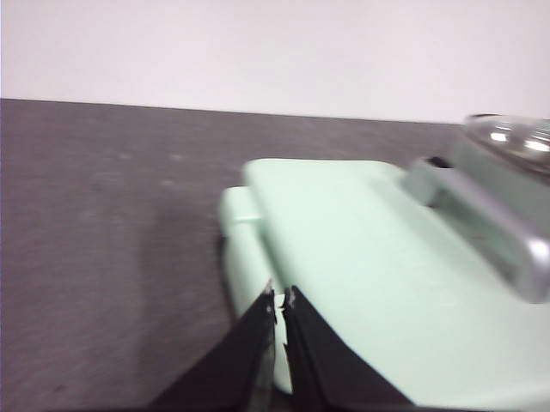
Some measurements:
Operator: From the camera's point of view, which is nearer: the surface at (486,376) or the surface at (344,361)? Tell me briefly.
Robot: The surface at (344,361), by the look of it.
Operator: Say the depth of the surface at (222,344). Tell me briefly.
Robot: Estimated at 8.6 centimetres.
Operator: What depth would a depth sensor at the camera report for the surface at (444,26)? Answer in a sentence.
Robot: It's about 75.2 centimetres away.
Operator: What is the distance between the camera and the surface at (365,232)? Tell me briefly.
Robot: 28.0 centimetres.
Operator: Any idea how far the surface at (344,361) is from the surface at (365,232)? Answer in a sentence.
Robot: They're about 20.8 centimetres apart.
